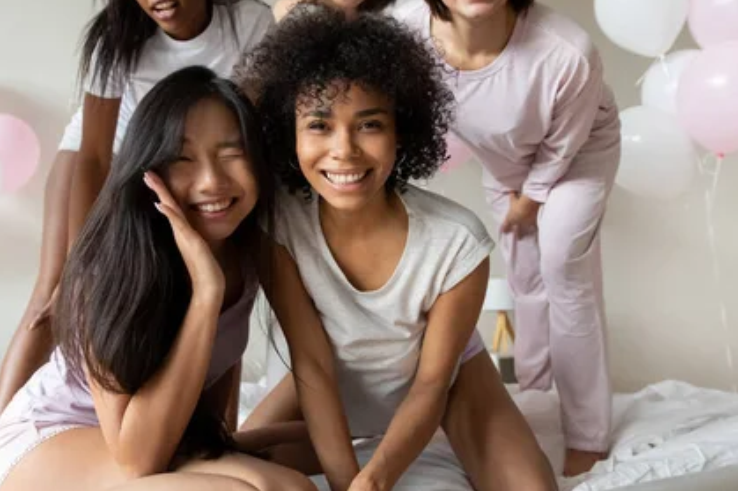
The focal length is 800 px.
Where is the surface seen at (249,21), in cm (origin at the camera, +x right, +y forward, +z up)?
(-23, 149, 43)

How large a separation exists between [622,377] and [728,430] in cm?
170

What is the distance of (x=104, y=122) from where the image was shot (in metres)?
1.53

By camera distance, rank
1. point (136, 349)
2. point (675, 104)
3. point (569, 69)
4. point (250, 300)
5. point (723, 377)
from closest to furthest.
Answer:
point (136, 349) → point (250, 300) → point (569, 69) → point (675, 104) → point (723, 377)

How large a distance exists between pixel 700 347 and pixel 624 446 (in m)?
2.02

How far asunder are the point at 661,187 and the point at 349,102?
66.4 inches

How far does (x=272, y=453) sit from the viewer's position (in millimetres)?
1164

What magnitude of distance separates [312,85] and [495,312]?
1.90m

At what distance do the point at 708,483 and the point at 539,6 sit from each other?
2.86ft

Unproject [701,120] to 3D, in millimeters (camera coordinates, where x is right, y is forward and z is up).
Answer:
(982, 2394, 371)

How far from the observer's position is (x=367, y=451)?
48.3 inches

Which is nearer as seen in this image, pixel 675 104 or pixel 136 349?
pixel 136 349

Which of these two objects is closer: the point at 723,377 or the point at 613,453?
the point at 613,453

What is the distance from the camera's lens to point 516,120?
1.43 metres

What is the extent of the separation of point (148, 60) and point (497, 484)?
3.17 ft

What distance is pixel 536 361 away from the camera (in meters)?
1.88

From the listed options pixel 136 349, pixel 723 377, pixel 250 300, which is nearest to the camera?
pixel 136 349

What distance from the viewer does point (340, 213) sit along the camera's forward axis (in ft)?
3.65

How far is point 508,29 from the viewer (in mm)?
1433

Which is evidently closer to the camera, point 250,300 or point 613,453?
point 250,300

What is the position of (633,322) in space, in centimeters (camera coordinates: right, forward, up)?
(101, 312, -30)

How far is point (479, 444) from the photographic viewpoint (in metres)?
1.17

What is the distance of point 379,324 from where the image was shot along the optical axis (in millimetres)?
1099
